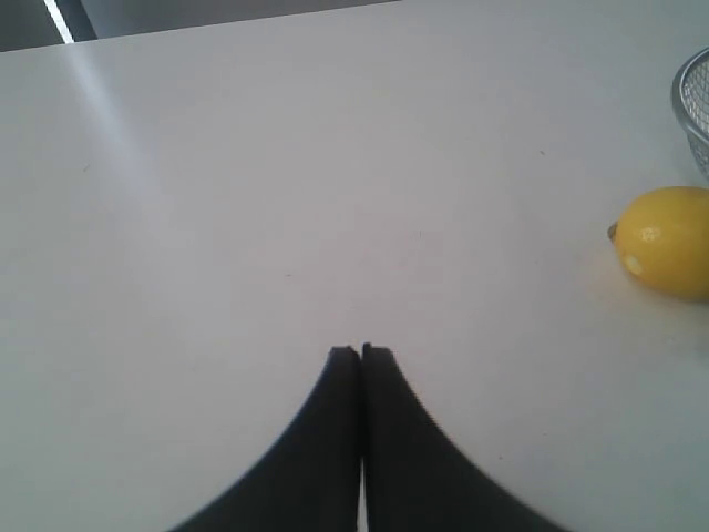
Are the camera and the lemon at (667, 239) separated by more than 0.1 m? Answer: yes
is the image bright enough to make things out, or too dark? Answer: bright enough
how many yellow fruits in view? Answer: one
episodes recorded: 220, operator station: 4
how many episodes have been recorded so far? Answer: 220 episodes
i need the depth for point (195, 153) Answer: 0.450 m
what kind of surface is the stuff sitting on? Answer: plain white tabletop
